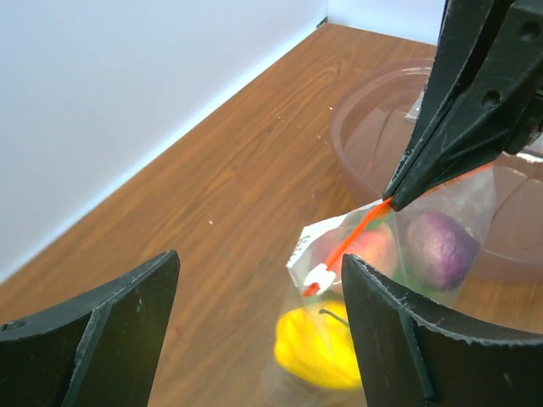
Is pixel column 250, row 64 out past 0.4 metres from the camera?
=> Yes
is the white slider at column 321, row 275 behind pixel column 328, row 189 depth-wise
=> No
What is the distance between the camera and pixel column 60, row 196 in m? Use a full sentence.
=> In this image, the depth of pixel column 60, row 196 is roughly 0.545 metres.
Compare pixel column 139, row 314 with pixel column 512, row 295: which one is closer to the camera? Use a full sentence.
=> Between pixel column 139, row 314 and pixel column 512, row 295, the one that comes first in depth is pixel column 139, row 314.
